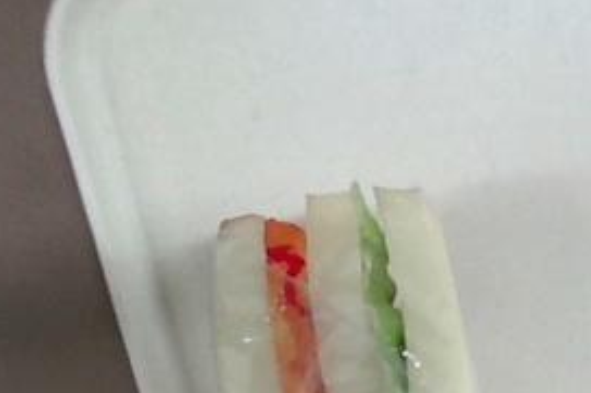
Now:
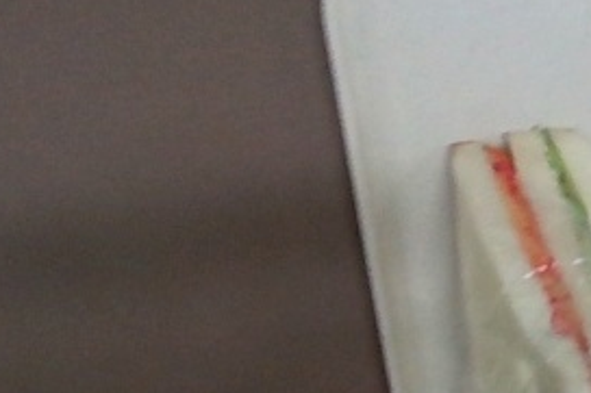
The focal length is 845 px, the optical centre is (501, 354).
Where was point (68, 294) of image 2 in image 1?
out of view
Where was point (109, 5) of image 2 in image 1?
out of view
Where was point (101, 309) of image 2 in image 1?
out of view
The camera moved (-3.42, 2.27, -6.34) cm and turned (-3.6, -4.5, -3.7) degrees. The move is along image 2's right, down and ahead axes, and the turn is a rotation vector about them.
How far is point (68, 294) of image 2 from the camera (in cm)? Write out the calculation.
Same point in image 1: out of view, so can't triangulate
Depth: about 31.3 cm
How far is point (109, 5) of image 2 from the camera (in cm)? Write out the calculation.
Same point in image 1: out of view, so can't triangulate
Depth: about 28.4 cm
